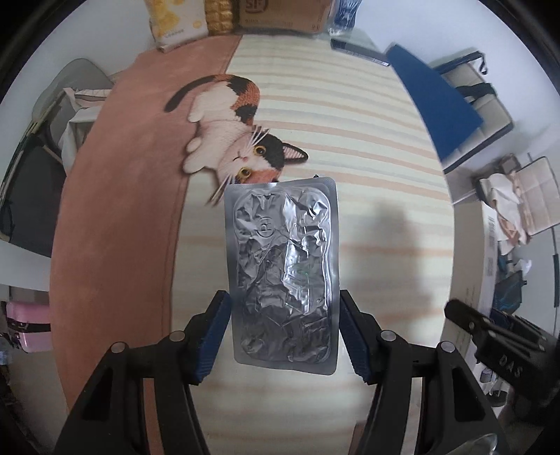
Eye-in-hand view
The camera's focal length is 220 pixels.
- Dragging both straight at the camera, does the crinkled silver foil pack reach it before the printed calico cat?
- Yes
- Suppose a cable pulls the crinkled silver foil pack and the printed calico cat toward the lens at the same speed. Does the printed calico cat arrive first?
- No
